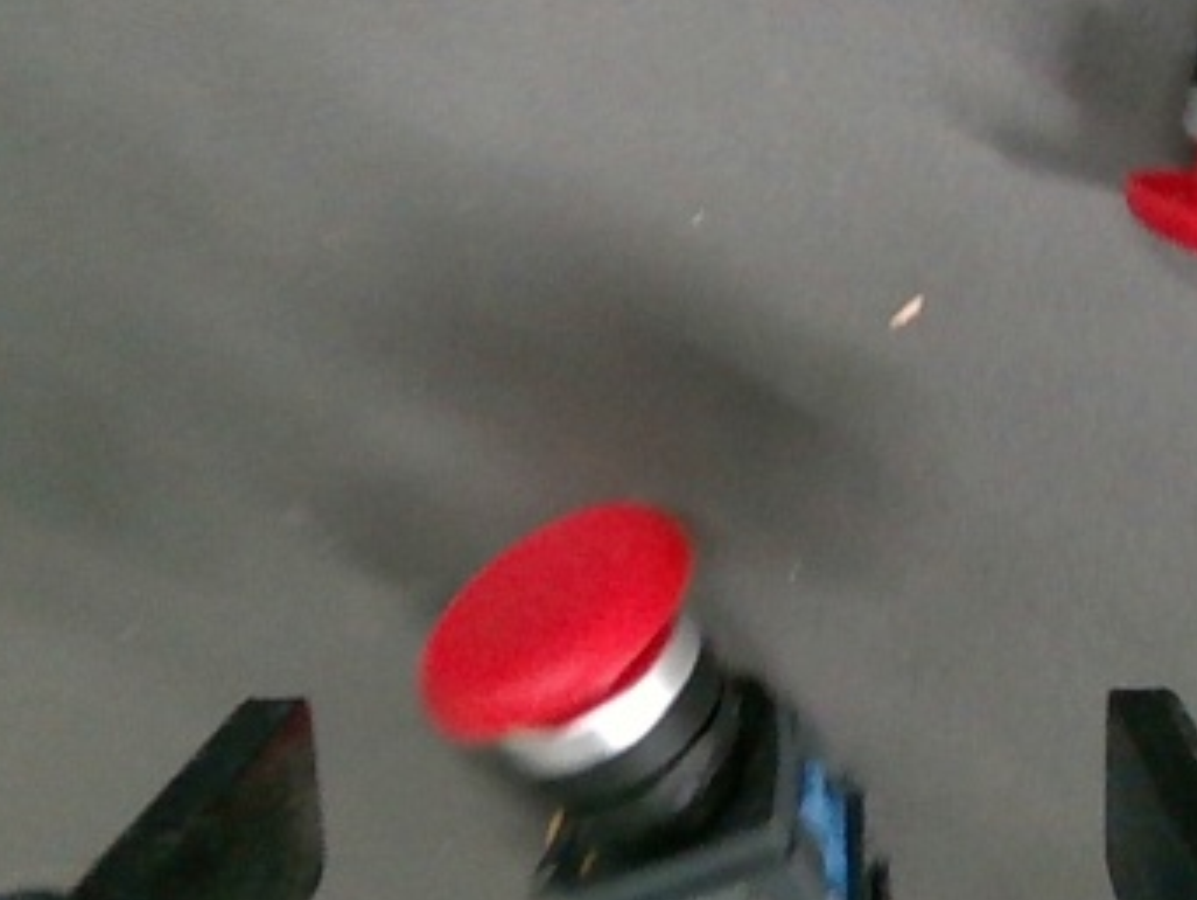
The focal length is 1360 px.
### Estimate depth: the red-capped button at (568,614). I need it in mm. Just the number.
157

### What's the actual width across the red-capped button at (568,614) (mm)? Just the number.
36

